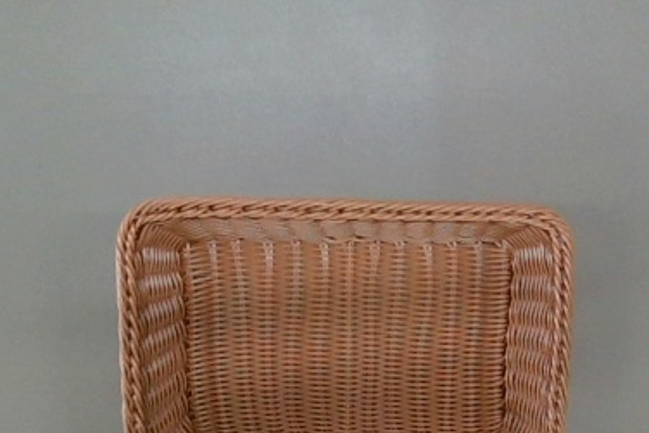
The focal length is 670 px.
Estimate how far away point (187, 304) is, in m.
0.554
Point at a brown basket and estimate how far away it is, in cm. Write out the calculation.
Pixel: (325, 351)
Endpoints: (121, 352), (568, 352)
Size in pixels = 568 - 121 = 447 px
Actual size ≈ 34.1 cm
Distance = focal length * actual size / size in pixels = 670 * 34.1 / 447 = 51.1 cm
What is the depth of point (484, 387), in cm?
58.0
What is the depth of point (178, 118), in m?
0.537
